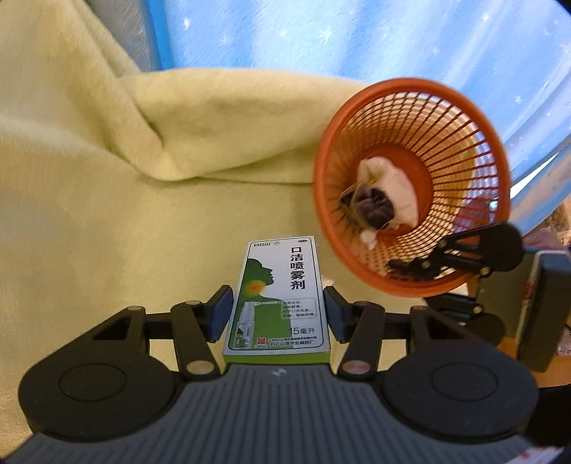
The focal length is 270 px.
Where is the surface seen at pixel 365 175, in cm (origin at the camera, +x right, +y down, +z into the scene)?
(11.4, -6.9, 33.6)

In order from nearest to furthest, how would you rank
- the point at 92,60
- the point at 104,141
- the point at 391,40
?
the point at 92,60, the point at 104,141, the point at 391,40

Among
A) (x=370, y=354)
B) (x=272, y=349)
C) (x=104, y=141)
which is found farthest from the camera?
(x=104, y=141)

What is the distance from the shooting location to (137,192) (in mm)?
348

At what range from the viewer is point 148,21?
26.0cm

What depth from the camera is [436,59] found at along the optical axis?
37.4cm

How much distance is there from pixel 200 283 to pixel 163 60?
0.34m

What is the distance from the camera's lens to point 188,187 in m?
0.39

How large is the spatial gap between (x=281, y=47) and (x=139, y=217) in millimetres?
332

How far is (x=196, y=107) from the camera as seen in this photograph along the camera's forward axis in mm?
284

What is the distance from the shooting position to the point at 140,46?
28.4cm

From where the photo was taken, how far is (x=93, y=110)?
0.21 m

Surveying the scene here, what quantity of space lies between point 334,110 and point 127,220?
310mm

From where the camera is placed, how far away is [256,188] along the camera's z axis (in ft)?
1.33

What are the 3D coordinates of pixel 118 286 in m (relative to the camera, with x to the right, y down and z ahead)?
(-0.215, 0.079, 0.306)

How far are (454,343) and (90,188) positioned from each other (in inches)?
12.84

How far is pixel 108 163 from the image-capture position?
0.27 m

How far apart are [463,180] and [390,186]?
103mm

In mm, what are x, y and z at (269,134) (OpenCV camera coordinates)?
(-12, -115, 317)

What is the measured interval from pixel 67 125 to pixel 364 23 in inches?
15.85

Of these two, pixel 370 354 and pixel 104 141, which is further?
pixel 104 141

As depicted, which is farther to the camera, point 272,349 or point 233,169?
point 233,169

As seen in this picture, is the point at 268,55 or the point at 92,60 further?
the point at 268,55
